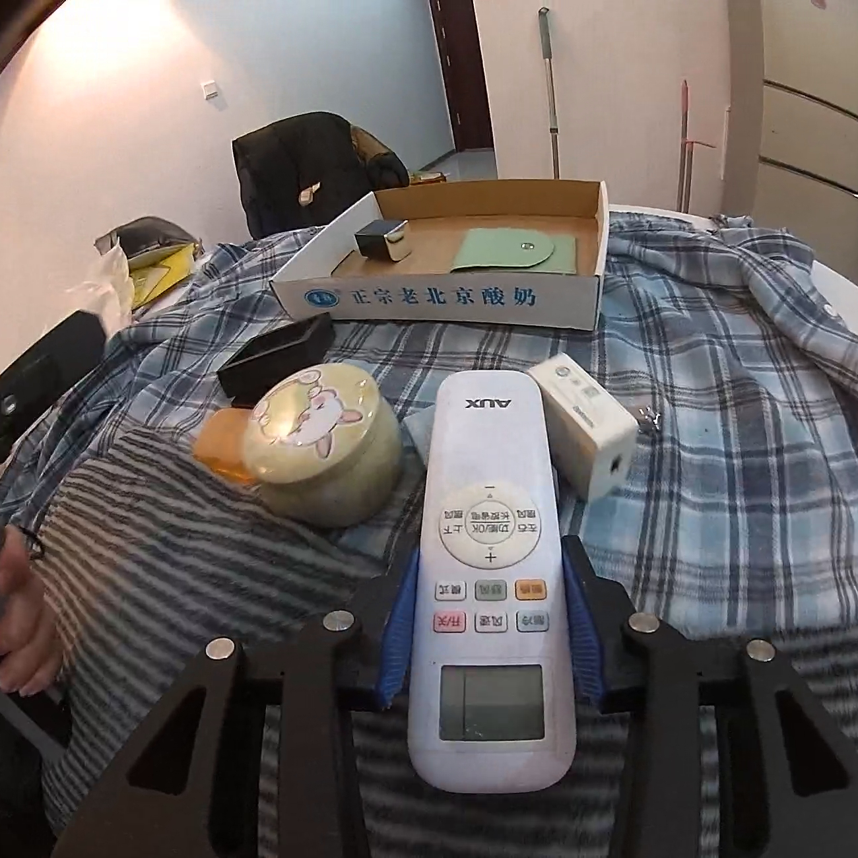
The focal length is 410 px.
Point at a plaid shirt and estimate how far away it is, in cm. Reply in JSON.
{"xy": [796, 490], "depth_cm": 15.4}
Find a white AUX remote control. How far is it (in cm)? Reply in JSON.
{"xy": [492, 695], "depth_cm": 8.5}
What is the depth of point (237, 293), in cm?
33.5
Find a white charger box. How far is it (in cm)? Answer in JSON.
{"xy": [591, 430], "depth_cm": 14.2}
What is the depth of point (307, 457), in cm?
14.6
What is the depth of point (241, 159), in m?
1.033
